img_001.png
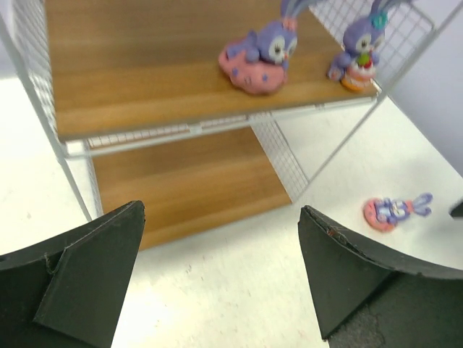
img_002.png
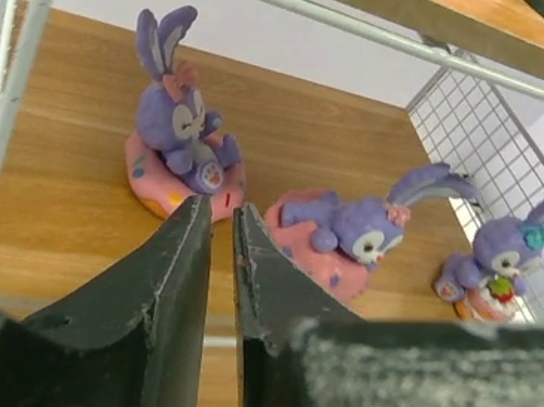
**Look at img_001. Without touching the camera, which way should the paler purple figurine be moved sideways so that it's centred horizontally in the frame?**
Left.

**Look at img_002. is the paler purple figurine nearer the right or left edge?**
Left.

